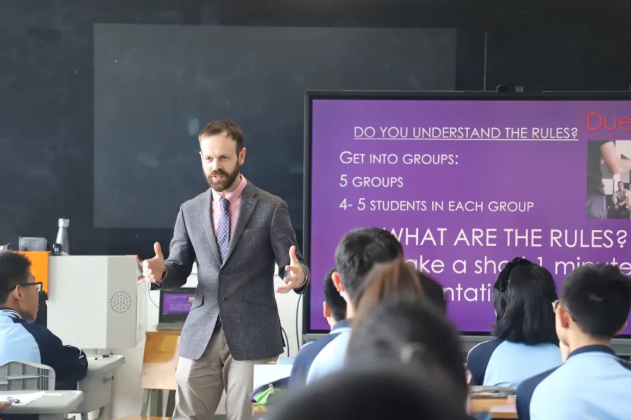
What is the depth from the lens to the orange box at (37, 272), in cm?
890.0
